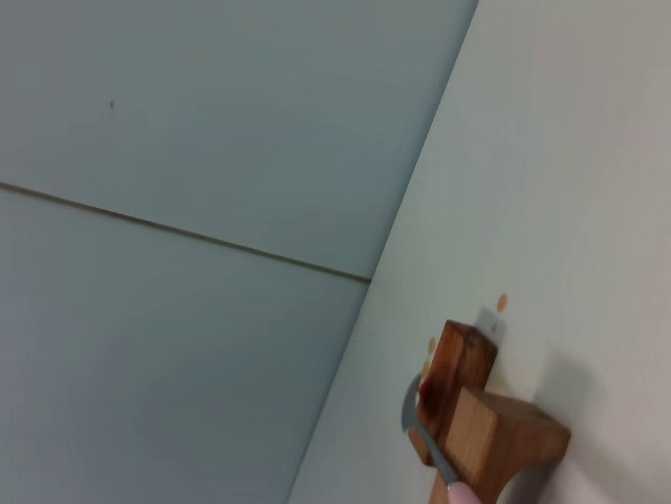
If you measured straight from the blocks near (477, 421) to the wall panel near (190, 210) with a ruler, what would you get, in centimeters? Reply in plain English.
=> Straight-line distance, the blocks near (477, 421) to the wall panel near (190, 210): 32.2cm.
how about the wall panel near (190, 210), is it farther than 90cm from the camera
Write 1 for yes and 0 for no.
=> 0
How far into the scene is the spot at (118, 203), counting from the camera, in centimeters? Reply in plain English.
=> The depth of the spot at (118, 203) is 47.6cm.
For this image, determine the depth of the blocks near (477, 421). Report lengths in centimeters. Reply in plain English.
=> From where the picture was taken, the blocks near (477, 421) is about 22.5cm away.
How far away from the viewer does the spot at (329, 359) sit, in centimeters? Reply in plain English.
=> Measured from the camera, the spot at (329, 359) is 53.5cm away.
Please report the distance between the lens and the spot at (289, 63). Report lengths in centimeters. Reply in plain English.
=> The spot at (289, 63) is at a depth of 47.3cm.
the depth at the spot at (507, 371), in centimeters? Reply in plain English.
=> The distance from the camera to the spot at (507, 371) is 27.5cm.
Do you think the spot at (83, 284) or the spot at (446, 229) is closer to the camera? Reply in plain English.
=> Between the spot at (83, 284) and the spot at (446, 229), the one that comes first in depth is the spot at (446, 229).
